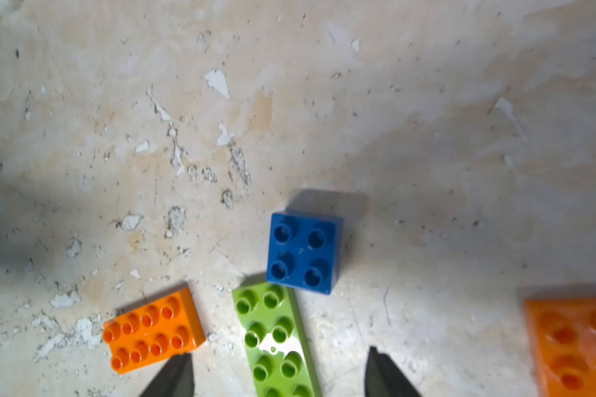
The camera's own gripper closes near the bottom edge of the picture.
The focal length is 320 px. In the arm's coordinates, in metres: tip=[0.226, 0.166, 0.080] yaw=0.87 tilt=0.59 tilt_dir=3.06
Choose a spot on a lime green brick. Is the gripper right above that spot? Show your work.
Lime green brick: at (276, 346)
Going straight down, the gripper lands at: (323, 295)
Gap right in the image ~ -0.022 m
Gap up in the image ~ -0.025 m
Image right, in the arm's axes = (cos(yaw), sin(yaw)) = (cos(0.87), sin(0.87)) = (0.645, 0.764)
Image up, in the arm's axes = (-sin(yaw), cos(yaw)) = (-0.764, 0.645)
Move = gap right * image right + gap up * image up = -0.022 * (0.645, 0.764) + (-0.025) * (-0.764, 0.645) = (0.005, -0.033) m
Target = tip + move = (0.226, 0.166) + (0.005, -0.033) = (0.231, 0.133) m
Distance to move = sqrt(0.005**2 + (-0.033)**2) = 0.033 m
Lined up (within 0.02 m)? 0.033 >= 0.02, so no
